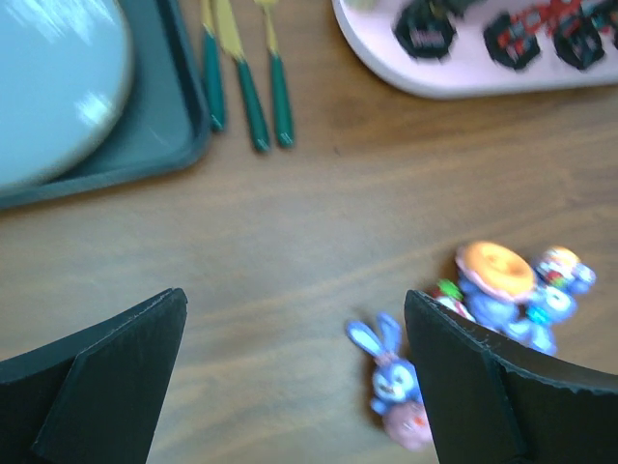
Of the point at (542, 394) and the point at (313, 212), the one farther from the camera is the point at (313, 212).
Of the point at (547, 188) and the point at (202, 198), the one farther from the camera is the point at (547, 188).
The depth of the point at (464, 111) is 0.357m.
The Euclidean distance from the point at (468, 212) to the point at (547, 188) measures 0.093m.
